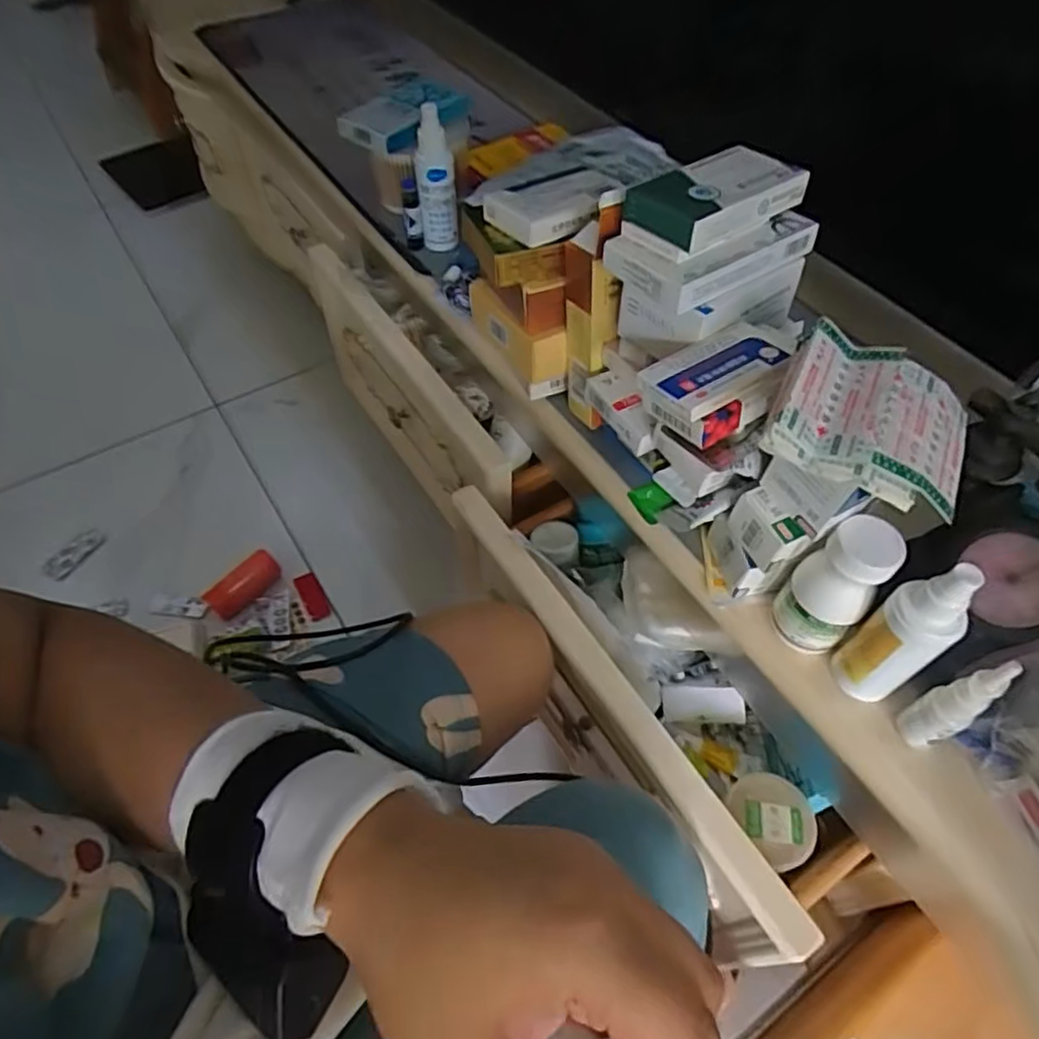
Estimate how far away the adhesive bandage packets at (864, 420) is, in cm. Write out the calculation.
Edges: (781, 382), (963, 461)
Real size ~ 10.2 cm
Size in the image = sqrt((963 - 781)**2 + (461 - 382)**2) = 198 px
Focal length ~ 670 px
Depth = focal length * real size / size in the image = 670 * 10.2 / 198 = 34.5 cm
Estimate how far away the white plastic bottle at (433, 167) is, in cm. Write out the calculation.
Edges: (429, 101), (442, 252)
Real size ~ 15.6 cm
Size in the image = sqrt((442 - 429)**2 + (252 - 101)**2) = 152 px
Depth = focal length * real size / size in the image = 670 * 15.6 / 152 = 68.8 cm
